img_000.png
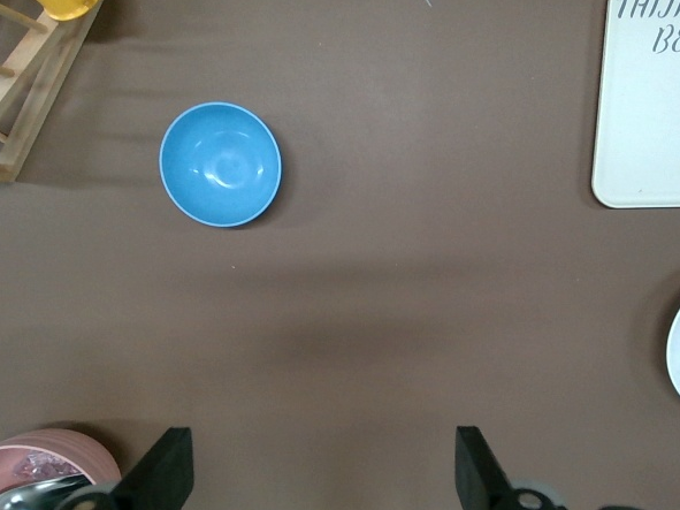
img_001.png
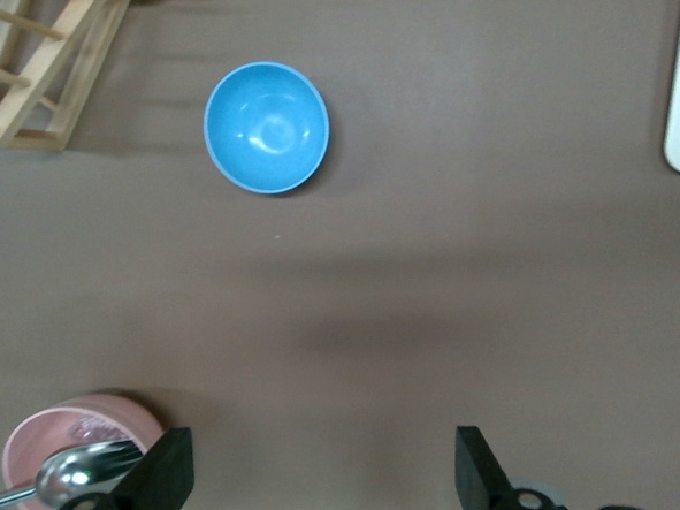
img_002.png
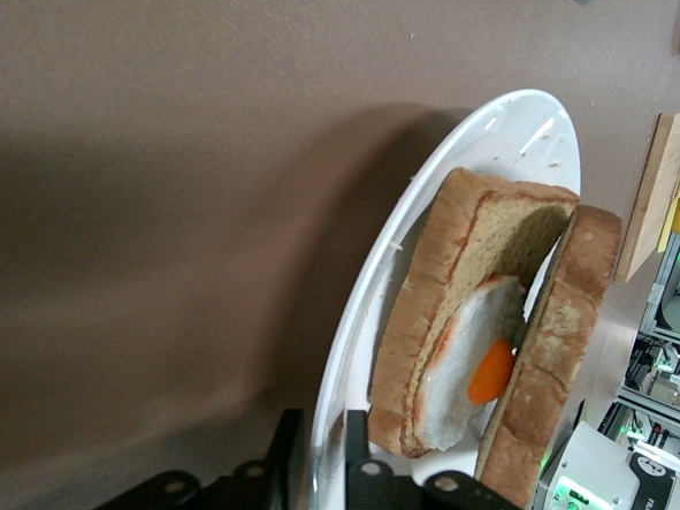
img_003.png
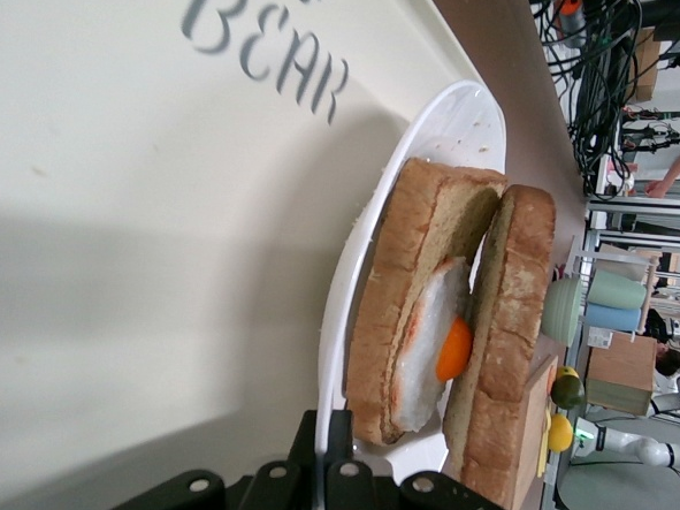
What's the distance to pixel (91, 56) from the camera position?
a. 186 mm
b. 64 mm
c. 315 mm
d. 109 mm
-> d. 109 mm
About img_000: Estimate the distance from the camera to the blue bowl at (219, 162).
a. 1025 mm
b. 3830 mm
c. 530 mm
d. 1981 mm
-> c. 530 mm
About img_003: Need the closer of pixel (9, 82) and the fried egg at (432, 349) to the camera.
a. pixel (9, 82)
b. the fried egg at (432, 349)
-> a. pixel (9, 82)
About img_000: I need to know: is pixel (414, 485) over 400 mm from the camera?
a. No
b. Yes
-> b. Yes
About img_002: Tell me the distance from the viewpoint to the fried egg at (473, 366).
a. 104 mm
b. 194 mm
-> b. 194 mm
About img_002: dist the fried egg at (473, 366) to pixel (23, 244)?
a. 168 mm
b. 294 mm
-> a. 168 mm
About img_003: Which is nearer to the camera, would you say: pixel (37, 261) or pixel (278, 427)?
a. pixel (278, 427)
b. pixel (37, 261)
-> b. pixel (37, 261)
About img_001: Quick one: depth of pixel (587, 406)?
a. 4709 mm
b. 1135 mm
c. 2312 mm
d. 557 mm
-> d. 557 mm
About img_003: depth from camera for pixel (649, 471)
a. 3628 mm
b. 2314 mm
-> b. 2314 mm
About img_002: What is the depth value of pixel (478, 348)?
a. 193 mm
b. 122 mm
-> a. 193 mm
